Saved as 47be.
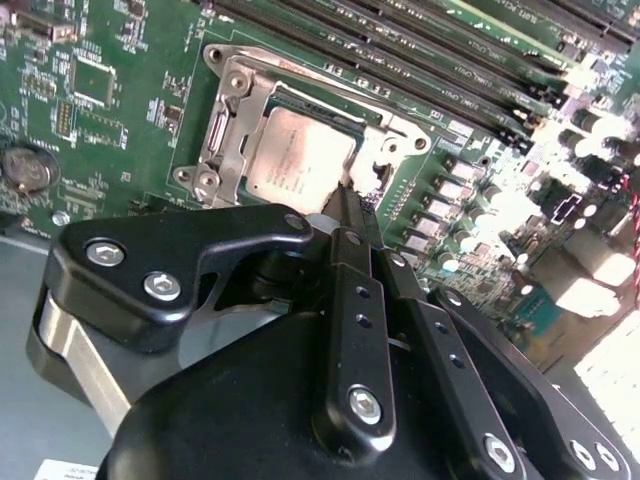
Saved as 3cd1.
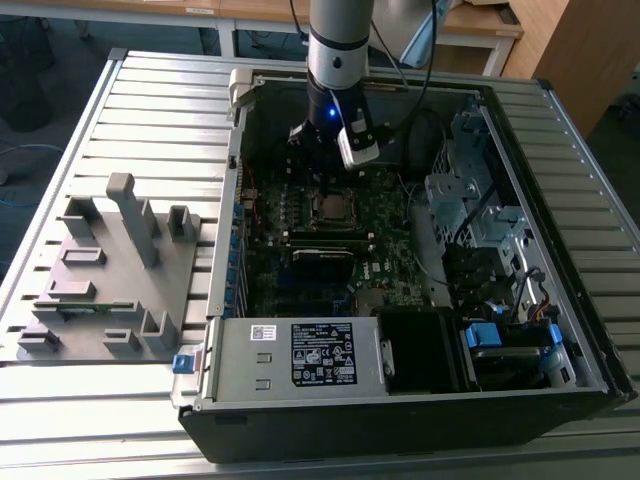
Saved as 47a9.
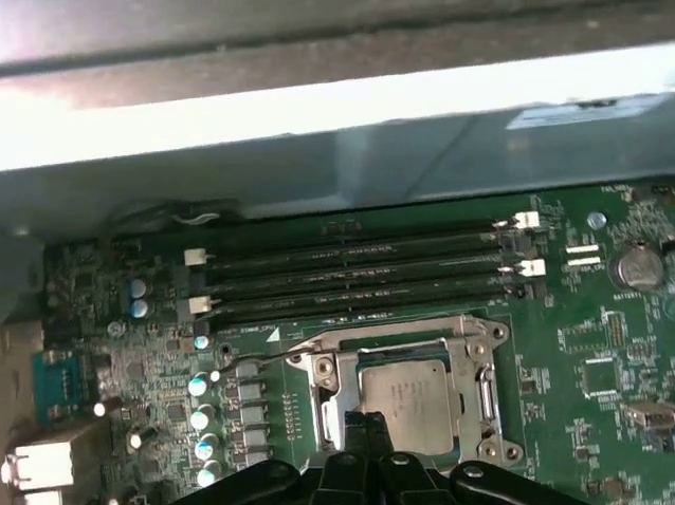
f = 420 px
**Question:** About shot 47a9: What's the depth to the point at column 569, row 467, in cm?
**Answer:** around 19.0 cm

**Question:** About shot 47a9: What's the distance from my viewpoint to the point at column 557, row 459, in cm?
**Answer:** around 19.0 cm

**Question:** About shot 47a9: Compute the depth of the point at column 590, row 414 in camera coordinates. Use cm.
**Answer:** around 19.1 cm

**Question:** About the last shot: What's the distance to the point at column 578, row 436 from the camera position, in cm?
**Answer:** around 19.0 cm

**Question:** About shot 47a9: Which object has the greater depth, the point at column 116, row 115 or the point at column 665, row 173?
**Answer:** the point at column 665, row 173

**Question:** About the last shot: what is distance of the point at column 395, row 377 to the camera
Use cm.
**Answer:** around 18.3 cm

